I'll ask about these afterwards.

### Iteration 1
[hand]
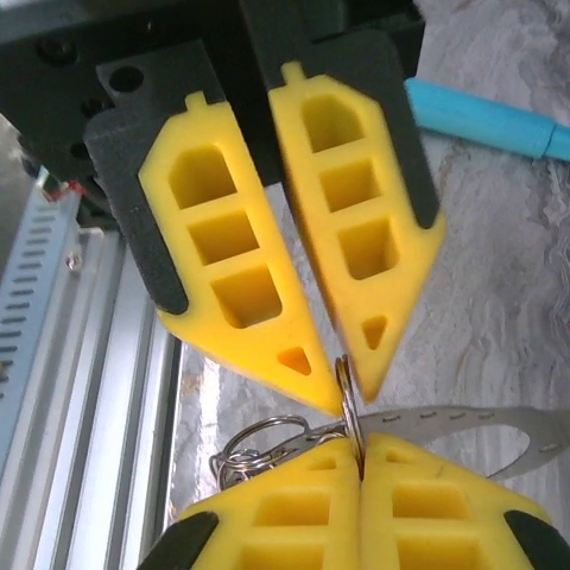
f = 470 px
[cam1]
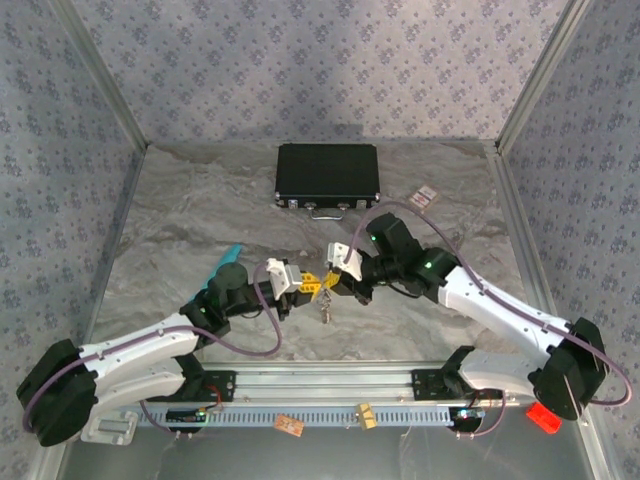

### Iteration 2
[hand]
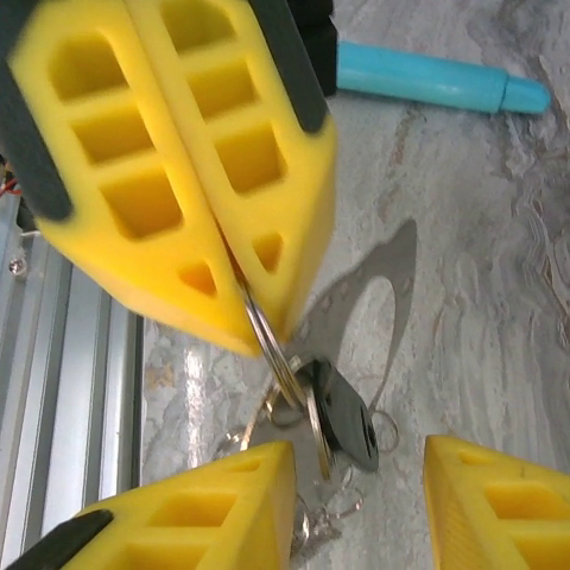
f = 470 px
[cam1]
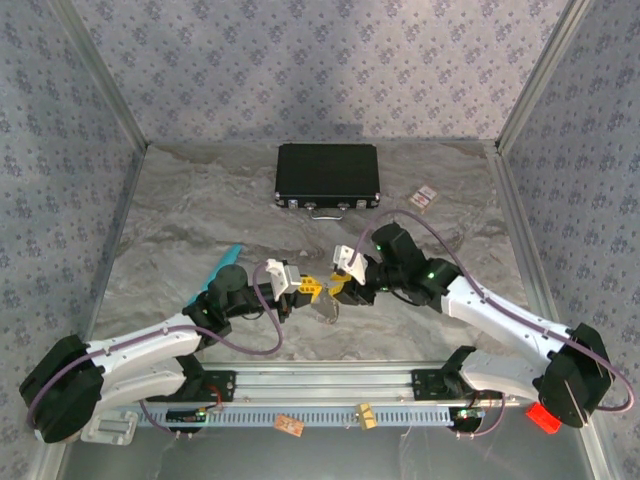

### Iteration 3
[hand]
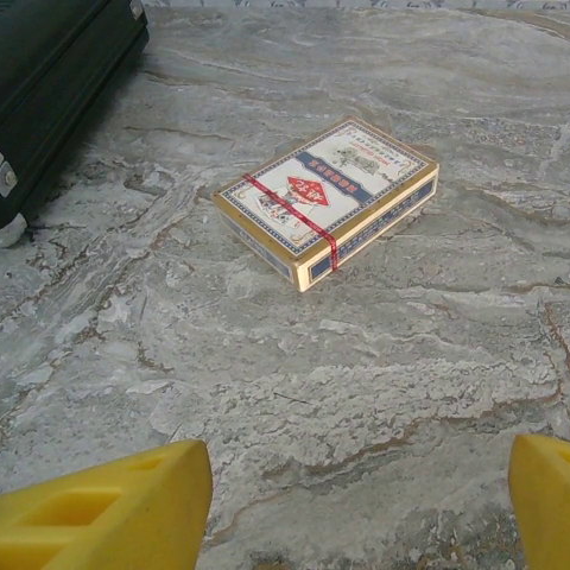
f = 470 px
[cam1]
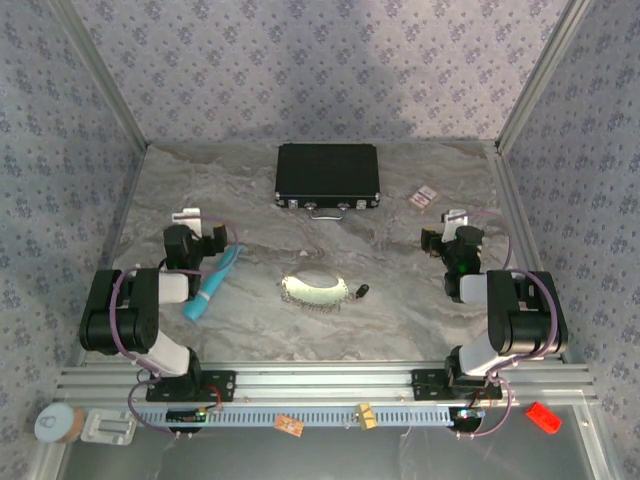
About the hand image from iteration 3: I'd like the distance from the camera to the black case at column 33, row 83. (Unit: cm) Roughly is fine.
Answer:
20 cm
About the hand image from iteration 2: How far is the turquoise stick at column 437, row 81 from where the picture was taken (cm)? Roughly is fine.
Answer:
35 cm
